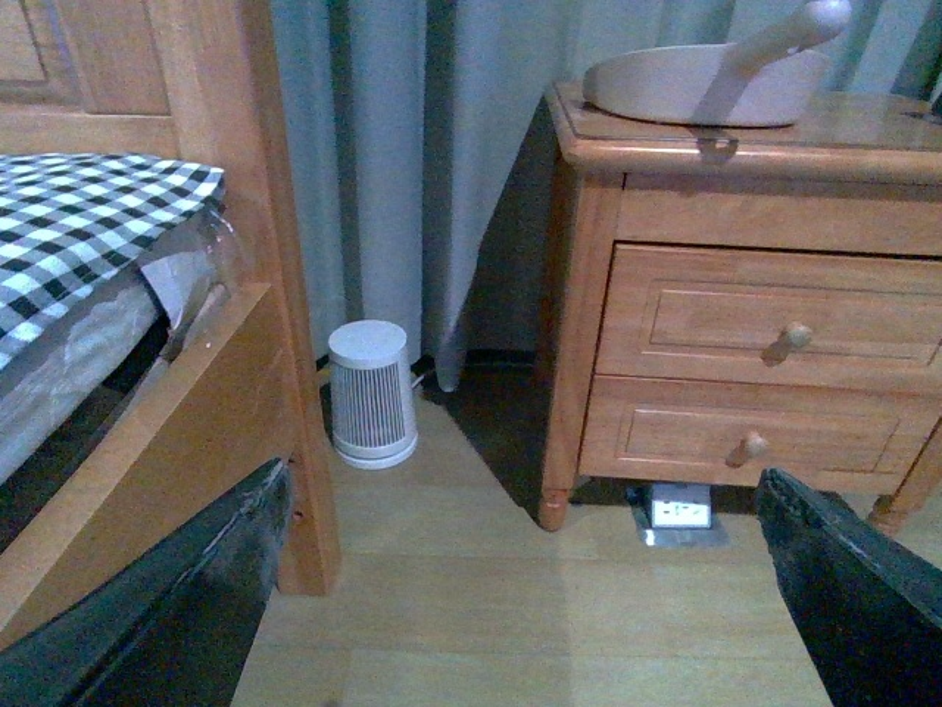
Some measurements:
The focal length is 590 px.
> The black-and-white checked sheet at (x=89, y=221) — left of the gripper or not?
yes
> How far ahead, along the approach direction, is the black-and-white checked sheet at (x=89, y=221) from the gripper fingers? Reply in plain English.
The axial distance from the jaws to the black-and-white checked sheet at (x=89, y=221) is 226 millimetres.
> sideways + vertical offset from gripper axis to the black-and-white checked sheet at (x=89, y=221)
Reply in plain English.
Aligning the claw with the black-and-white checked sheet at (x=89, y=221) in the gripper frame takes 209 millimetres to the left and 20 millimetres down.
